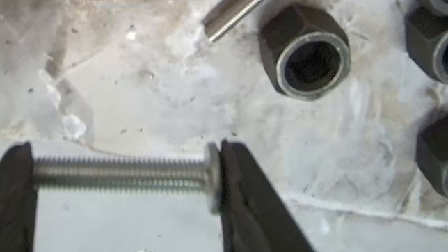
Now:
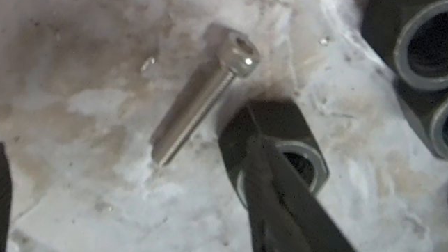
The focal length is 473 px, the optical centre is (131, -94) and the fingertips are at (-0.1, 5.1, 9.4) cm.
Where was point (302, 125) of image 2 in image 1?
[336, 27]
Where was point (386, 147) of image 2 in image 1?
[384, 74]
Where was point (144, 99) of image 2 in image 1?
out of view
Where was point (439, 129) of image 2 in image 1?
[441, 51]
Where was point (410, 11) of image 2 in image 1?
out of view
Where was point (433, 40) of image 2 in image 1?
out of view
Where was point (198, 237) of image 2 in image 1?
[214, 122]
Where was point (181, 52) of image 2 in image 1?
out of view
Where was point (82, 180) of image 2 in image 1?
[136, 44]
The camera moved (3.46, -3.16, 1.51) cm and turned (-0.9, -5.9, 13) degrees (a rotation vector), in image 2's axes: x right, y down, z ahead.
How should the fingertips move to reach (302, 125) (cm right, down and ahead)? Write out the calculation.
Same point in image 1: (336, 27)
Lens distortion: small
With the camera's turn undone = (336, 27) rotated by (0.9, 5.9, -13) degrees = (418, -32)
Shift in y = -32 - 125 = -157 px
Pixels from centre = -32 - (-94) = 62 px
Depth = (focal length * move down - pixels from centre * move ahead) / shift = (473 * (-3.16) - 62 * 1.51) / (-157) = (-1494.68 - 93.62) / (-157) = -1588.3 / (-157) = 10.1 cm
Right of the camera ~ 3.7 cm
Down from the camera ~ 4.4 cm
From the fingertips = (right, down, depth) - fingertips = (3.7, 4.4, 10.1) - (-0.1, 5.1, 9.4) = (3.8, -0.7, 0.7) cm
Would the fingertips close on that exact spot? maybe
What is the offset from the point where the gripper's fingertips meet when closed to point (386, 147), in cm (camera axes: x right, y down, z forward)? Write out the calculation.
Same point in image 1: (384, 74)
Lens distortion: small
With the camera's turn undone = (384, 74) rotated by (0.9, 5.9, -13) degrees = (482, 6)
Shift in y = 6 - 147 = -141 px
Pixels from centre = 6 - (-94) = 100 px
Depth = (focal length * move down - pixels from centre * move ahead) / shift = (473 * (-3.16) - 100 * 1.51) / (-141) = (-1494.68 - 151) / (-141) = -1645.68 / (-141) = 11.7 cm
Right of the camera ~ 6.4 cm
Down from the camera ~ 5.5 cm
From the fingertips = (right, down, depth) - fingertips = (6.4, 5.5, 11.7) - (-0.1, 5.1, 9.4) = (6.5, 0.4, 2.3) cm
Would the fingertips close on that exact spot? no
